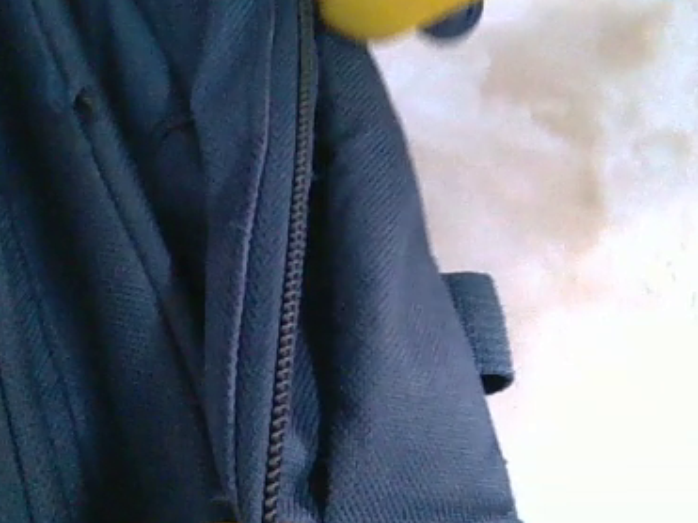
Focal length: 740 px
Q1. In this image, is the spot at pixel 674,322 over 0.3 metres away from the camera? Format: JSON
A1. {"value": false}

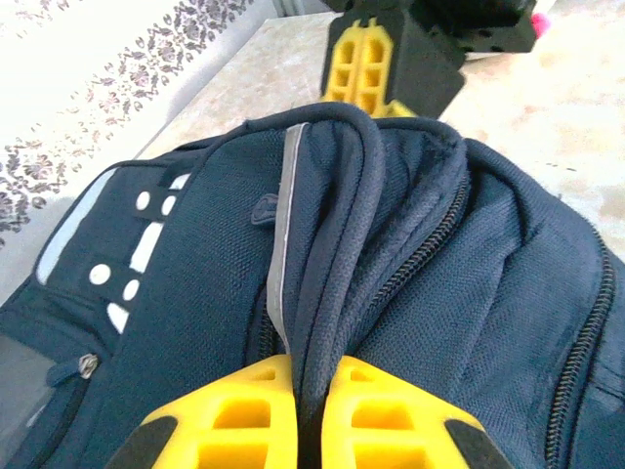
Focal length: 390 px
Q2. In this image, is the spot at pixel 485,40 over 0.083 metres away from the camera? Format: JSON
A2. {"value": true}

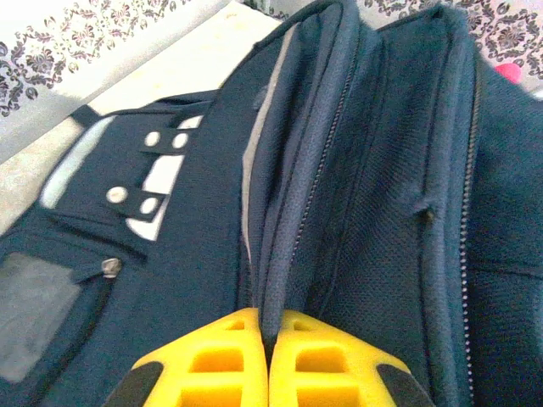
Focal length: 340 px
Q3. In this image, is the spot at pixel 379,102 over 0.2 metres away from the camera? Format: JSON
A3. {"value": false}

